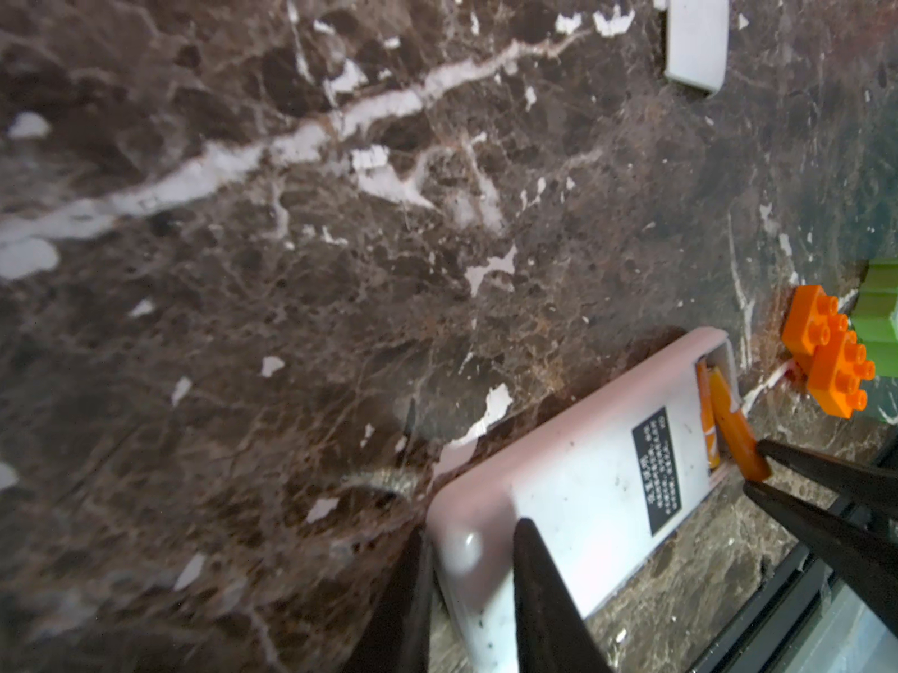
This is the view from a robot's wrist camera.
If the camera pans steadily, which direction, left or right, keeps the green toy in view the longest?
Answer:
Right
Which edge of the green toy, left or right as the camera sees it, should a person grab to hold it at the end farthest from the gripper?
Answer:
Right
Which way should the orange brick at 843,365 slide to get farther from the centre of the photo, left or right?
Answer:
Right
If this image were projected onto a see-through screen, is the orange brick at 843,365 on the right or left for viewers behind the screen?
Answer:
Left
